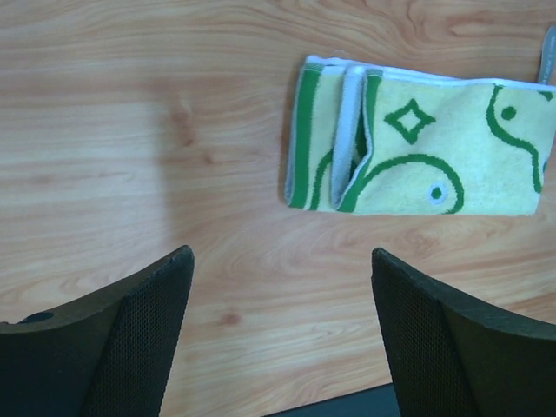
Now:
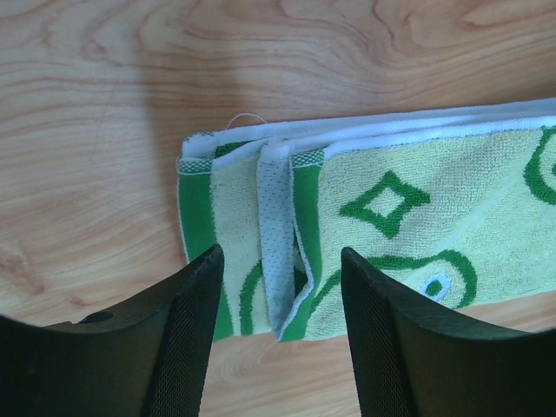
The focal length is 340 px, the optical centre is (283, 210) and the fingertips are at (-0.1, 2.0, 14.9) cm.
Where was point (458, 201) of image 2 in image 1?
[450, 128]
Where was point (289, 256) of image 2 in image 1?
[351, 147]
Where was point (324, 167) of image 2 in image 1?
[381, 83]
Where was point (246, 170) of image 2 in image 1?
[336, 81]
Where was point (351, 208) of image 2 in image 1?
[391, 117]
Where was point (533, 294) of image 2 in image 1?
[501, 213]
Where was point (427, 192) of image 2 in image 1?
[433, 117]
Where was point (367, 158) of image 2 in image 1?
[402, 86]
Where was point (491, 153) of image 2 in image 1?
[467, 99]
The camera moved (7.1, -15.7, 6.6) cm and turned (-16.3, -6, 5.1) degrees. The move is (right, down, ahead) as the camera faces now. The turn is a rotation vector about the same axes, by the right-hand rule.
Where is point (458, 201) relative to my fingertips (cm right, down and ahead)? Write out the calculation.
In image 1: (450, 128)
Lens distortion: small
Corrected for the turn = (450, 128) rotated by (16.3, 6, -5.1) degrees = (509, -15)
Parallax in y = -15 - 201 = -216 px
Pixels from centre = -15 - 210 = -225 px
Depth = (focal length · move down - pixels from centre · move ahead) / parallax = (340 · (-15.7) - (-225) · 6.6) / (-216) = (-5338 - (-1485)) / (-216) = -3853 / (-216) = 17.8 cm
Right of the camera = (x - centre x) · depth / focal length = (458 - 283) · 17.8 / 340 = 9.2 cm
Down from the camera = (y - centre y) · depth / focal length = (201 - 210) · 17.8 / 340 = -0.5 cm
From the fingertips = (right, down, depth) - fingertips = (9.2, -0.5, 17.8) - (-0.1, 2.0, 14.9) = (9.3, -2.5, 2.9) cm
Would the fingertips close on that exact spot? no
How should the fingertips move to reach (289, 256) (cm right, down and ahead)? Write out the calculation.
In image 1: (351, 147)
Lens distortion: small
Corrected for the turn = (351, 147) rotated by (16.3, 6, -5.1) degrees = (387, 26)
Parallax in y = 26 - 256 = -230 px
Pixels from centre = 26 - 210 = -184 px
Depth = (focal length · move down - pixels from centre · move ahead) / parallax = (340 · (-15.7) - (-184) · 6.6) / (-230) = (-5338 - (-1214.4)) / (-230) = -4123.6 / (-230) = 17.9 cm
Right of the camera = (x - centre x) · depth / focal length = (289 - 283) · 17.9 / 340 = 0.3 cm
Down from the camera = (y - centre y) · depth / focal length = (256 - 210) · 17.9 / 340 = 2.4 cm
From the fingertips = (right, down, depth) - fingertips = (0.3, 2.4, 17.9) - (-0.1, 2.0, 14.9) = (0.4, 0.4, 3.0) cm
Would the fingertips close on that exact spot? no
